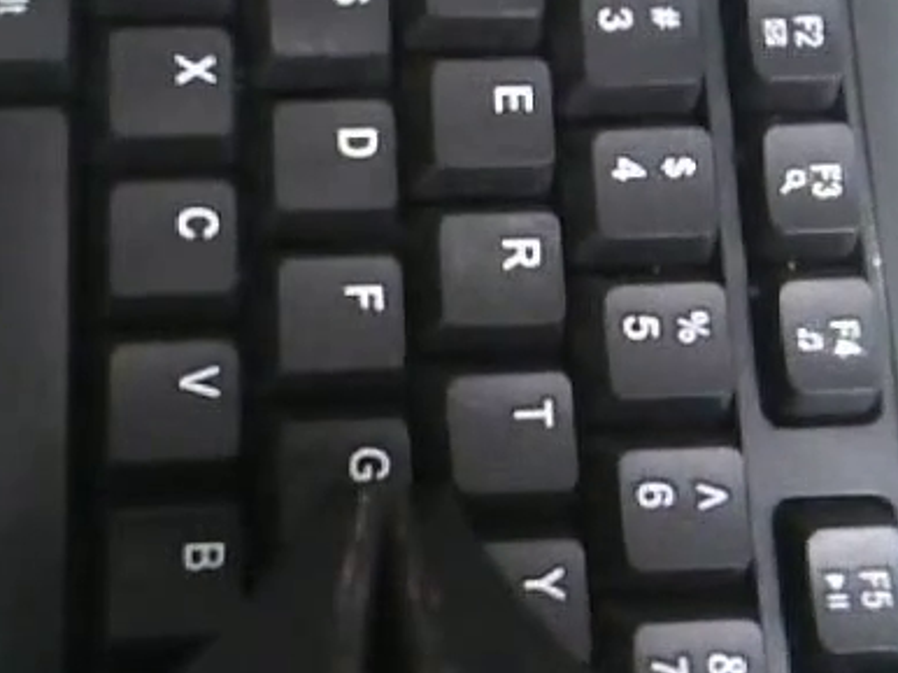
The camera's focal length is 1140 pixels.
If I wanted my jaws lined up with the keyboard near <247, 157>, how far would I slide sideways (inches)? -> left by 0.6
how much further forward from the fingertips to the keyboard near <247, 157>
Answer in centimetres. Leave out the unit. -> 3.4
